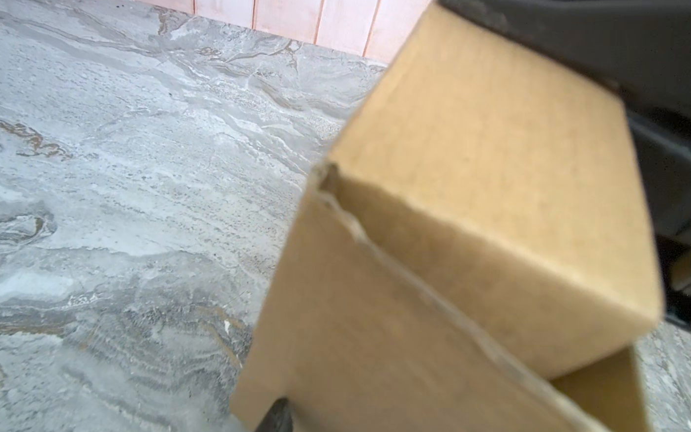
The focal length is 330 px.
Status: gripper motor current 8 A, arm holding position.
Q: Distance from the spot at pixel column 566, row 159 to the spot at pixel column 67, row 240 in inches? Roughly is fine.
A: roughly 10in
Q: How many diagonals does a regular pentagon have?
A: A regular pentagon has five diagonals.
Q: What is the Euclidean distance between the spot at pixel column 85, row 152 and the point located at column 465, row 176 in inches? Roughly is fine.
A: roughly 11in
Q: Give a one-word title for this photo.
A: Packaging
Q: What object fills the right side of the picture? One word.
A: Box
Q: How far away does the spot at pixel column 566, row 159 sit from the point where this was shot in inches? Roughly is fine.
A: roughly 2in
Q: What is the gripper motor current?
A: The gripper motor current is 8 A.
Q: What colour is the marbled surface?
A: The marbled surface is grey and white with some brown veins.
